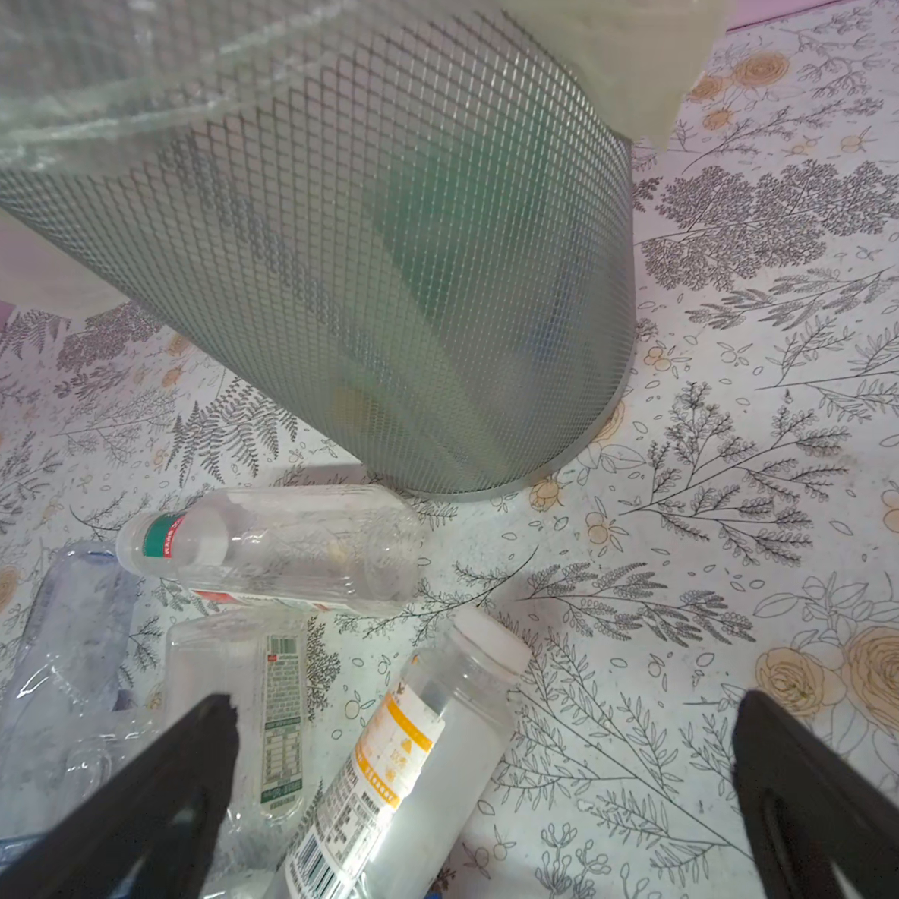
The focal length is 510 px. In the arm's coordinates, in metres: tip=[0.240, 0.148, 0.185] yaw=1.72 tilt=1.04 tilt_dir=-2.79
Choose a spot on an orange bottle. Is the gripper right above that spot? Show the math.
Orange bottle: pixel (419, 763)
Spot straight below the gripper: (609, 756)
Offset right in the image ≈ -0.071 m
Offset up in the image ≈ -0.004 m
Image right, in the arm's axes = (cos(yaw), sin(yaw)) = (cos(1.72), sin(1.72)) = (-0.149, 0.989)
Image up, in the arm's axes = (-sin(yaw), cos(yaw)) = (-0.989, -0.149)
Move = offset right * image right + offset up * image up = -0.071 * (-0.149, 0.989) + (-0.004) * (-0.989, -0.149) = (0.015, -0.070) m
Target = tip + move = (0.240, 0.148) + (0.015, -0.070) = (0.255, 0.078) m
Length of the move = sqrt(0.015^2 + (-0.070)^2) = 0.072 m
Lined up (within 0.02 m)? 0.072 >= 0.02, so no
